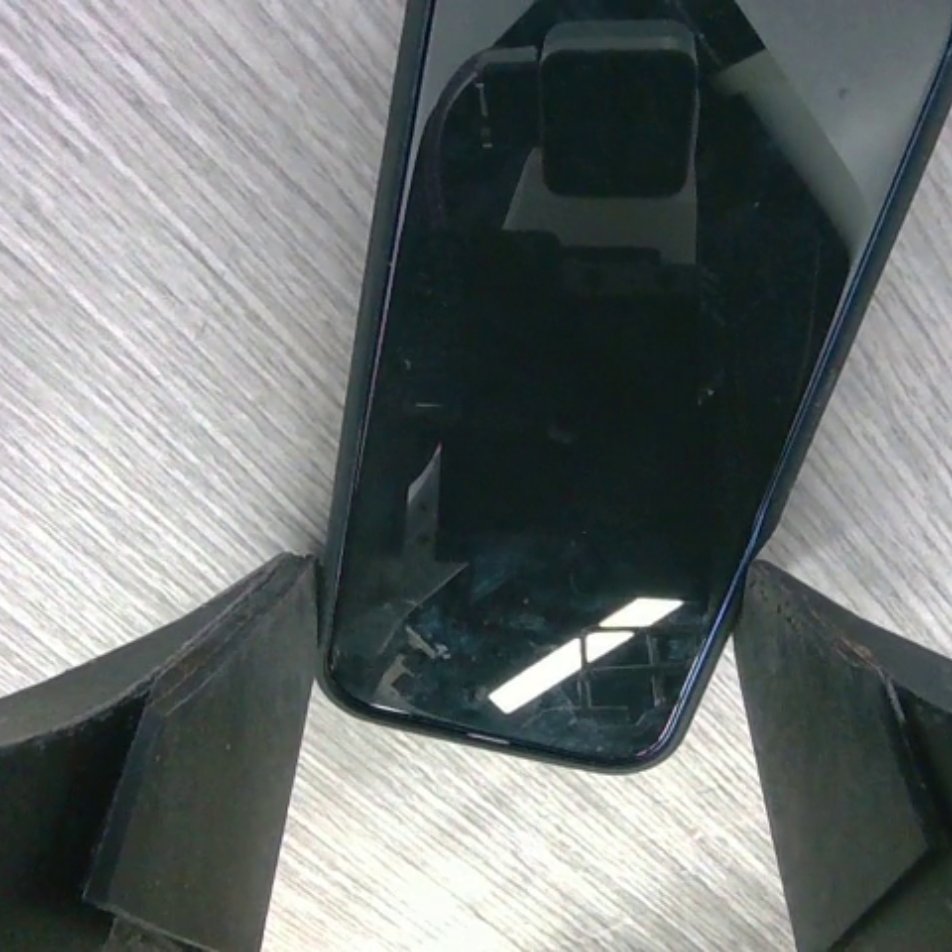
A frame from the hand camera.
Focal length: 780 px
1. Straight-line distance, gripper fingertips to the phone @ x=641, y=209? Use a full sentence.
The distance from the fingertips to the phone @ x=641, y=209 is 7.1cm.
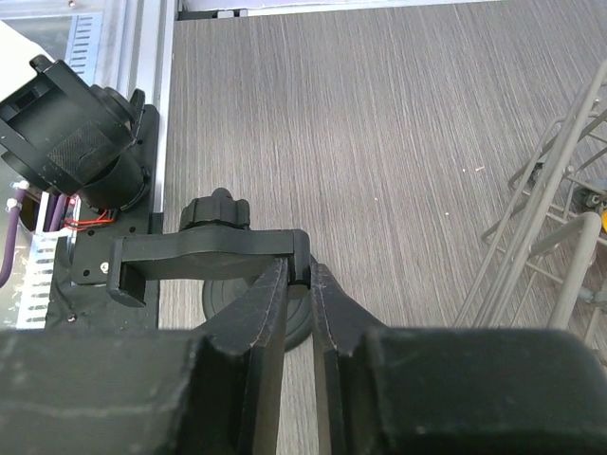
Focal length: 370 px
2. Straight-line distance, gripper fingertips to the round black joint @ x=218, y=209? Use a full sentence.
The distance from the fingertips to the round black joint @ x=218, y=209 is 4.1cm.
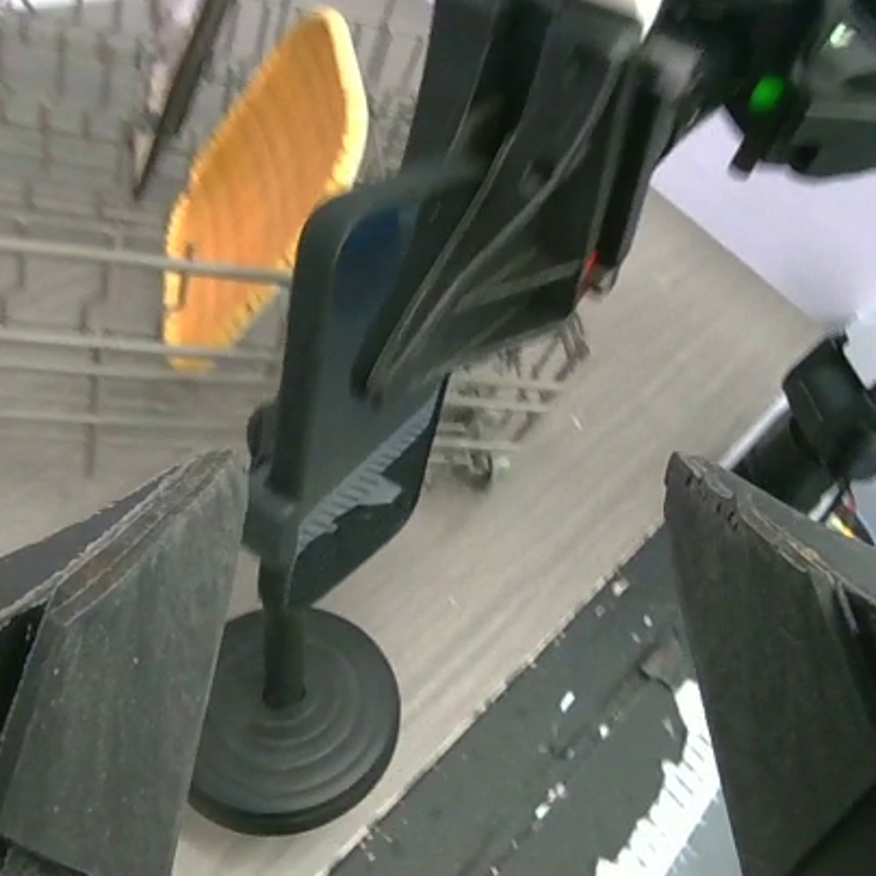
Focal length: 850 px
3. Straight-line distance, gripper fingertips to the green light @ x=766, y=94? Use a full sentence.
The distance from the fingertips to the green light @ x=766, y=94 is 24.9cm.
